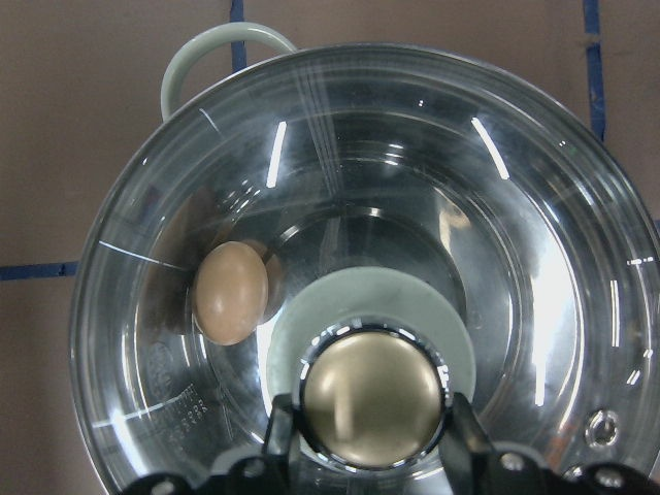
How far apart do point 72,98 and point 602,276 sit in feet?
1.142

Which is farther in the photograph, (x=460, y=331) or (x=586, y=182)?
(x=586, y=182)

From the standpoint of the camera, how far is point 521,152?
0.199 metres

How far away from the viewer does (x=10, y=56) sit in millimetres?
340

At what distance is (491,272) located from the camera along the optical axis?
0.267 meters

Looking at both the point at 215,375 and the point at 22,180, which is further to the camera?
the point at 22,180

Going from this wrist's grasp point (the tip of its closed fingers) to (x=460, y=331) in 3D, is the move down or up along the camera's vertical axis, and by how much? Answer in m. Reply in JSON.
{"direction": "up", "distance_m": 0.030}

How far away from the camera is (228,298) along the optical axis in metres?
0.258

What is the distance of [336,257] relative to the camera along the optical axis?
281 millimetres

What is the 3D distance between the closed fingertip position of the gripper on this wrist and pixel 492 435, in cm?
12.9

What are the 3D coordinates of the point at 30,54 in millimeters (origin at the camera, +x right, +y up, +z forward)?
(-215, 138, 340)

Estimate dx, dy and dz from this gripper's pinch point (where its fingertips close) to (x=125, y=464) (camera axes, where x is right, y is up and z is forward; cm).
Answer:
(-9.8, -3.3, 4.0)

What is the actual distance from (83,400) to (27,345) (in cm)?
19.2

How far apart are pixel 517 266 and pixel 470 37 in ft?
0.552

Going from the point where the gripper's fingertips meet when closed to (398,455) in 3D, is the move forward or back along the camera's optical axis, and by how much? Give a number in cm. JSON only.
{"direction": "back", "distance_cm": 2.8}

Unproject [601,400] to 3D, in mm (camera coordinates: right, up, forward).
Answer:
(113, -64, 200)

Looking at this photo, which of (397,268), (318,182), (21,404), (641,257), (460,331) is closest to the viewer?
(460,331)

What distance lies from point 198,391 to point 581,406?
0.181m

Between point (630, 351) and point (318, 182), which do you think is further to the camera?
point (318, 182)

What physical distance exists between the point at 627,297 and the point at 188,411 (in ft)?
0.664

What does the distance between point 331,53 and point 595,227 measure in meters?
0.126

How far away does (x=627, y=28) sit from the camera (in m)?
0.319

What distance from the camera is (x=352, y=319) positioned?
0.140 m

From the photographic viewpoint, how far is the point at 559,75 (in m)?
0.322

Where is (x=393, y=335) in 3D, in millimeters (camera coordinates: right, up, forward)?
(17, -25, 135)

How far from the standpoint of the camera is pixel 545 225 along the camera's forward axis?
0.709 feet

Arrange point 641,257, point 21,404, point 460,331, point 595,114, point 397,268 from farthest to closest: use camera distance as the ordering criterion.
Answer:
1. point 21,404
2. point 595,114
3. point 397,268
4. point 641,257
5. point 460,331
